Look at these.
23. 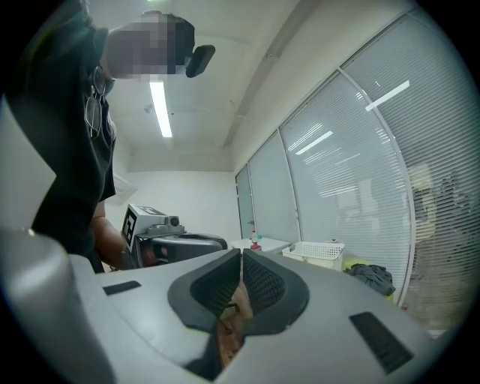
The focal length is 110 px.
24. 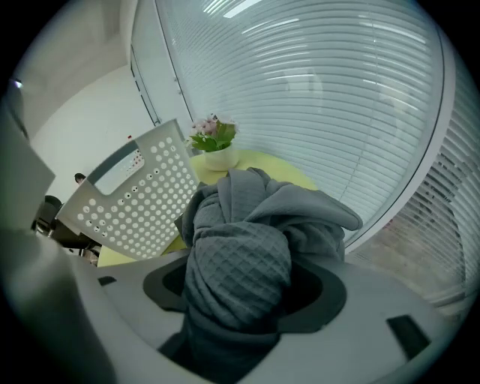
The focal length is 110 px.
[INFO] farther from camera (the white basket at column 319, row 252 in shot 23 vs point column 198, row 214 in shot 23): Point column 198, row 214 in shot 23.
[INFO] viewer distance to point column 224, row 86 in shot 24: 0.39 m.
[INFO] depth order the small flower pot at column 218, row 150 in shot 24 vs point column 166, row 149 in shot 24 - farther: The small flower pot at column 218, row 150 in shot 24.
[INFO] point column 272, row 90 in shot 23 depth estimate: 1.48 m.
